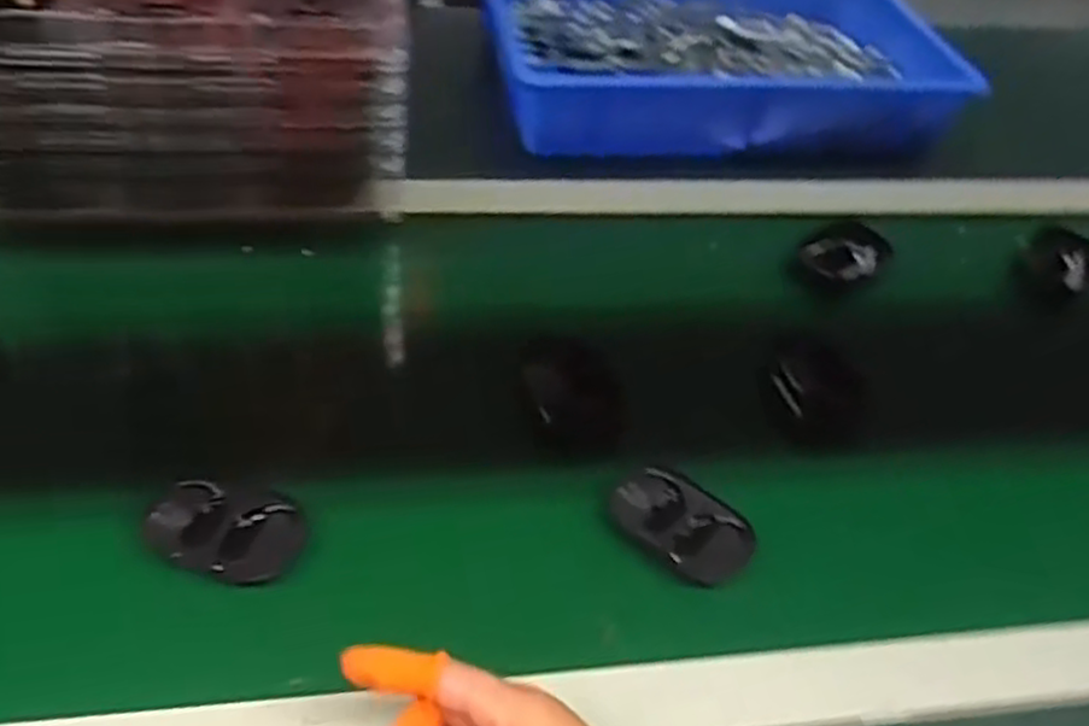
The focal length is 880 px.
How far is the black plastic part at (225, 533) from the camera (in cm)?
48.6
